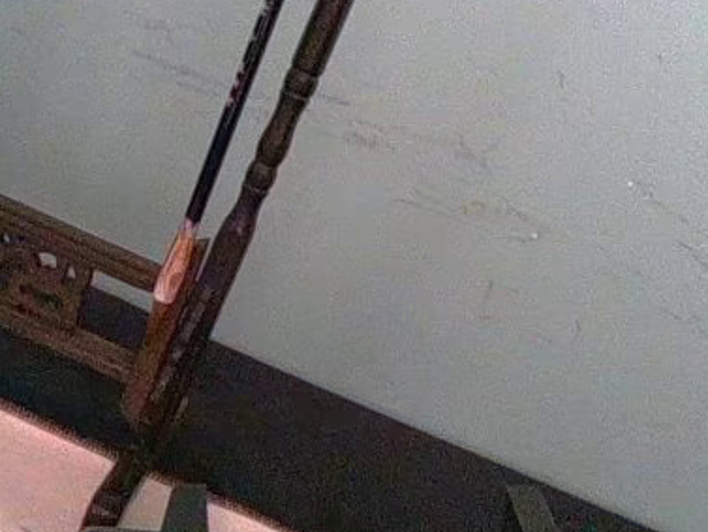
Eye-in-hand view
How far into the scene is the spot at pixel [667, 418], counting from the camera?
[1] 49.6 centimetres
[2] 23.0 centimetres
1
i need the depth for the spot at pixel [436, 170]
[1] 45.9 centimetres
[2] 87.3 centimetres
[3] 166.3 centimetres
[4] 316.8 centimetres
1
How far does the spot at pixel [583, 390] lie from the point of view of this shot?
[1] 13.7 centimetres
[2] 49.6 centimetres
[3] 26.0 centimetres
2
